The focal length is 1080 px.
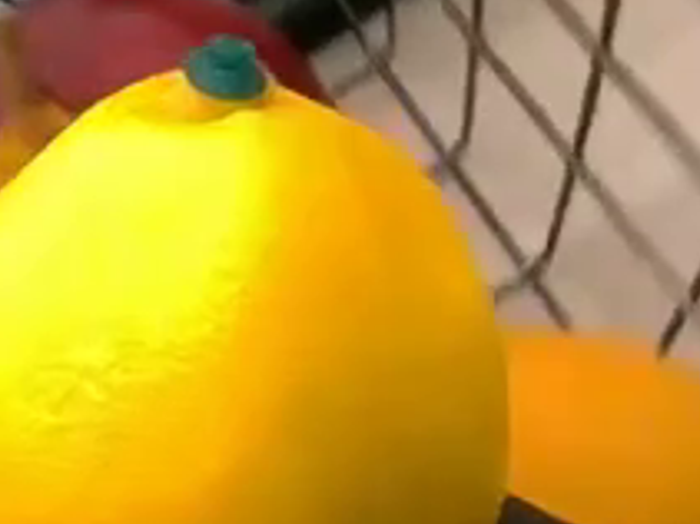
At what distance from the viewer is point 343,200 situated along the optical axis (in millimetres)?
82

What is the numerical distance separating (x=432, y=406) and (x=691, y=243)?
0.467 ft

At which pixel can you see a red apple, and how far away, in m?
[41,51], 0.161 m

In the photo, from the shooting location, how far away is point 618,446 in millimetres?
156

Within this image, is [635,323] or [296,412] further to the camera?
[635,323]

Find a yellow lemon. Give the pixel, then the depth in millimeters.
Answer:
[190, 449], 74 millimeters

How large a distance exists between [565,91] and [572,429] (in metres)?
0.094

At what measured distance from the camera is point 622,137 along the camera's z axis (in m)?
0.224

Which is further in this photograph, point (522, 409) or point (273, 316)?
point (522, 409)

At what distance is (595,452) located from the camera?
155 mm

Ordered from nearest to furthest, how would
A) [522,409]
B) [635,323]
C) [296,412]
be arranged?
[296,412]
[522,409]
[635,323]

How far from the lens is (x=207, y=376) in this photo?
7.5cm

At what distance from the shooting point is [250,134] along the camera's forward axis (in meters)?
0.082

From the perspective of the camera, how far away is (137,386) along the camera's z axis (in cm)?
7.4

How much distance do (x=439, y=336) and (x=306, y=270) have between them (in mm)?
13

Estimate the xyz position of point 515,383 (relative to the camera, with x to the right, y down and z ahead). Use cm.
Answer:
(2.2, 1.7, 15.9)

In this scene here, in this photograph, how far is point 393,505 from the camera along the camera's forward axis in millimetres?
82

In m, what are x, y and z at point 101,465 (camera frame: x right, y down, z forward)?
(-0.017, 0.014, 0.074)
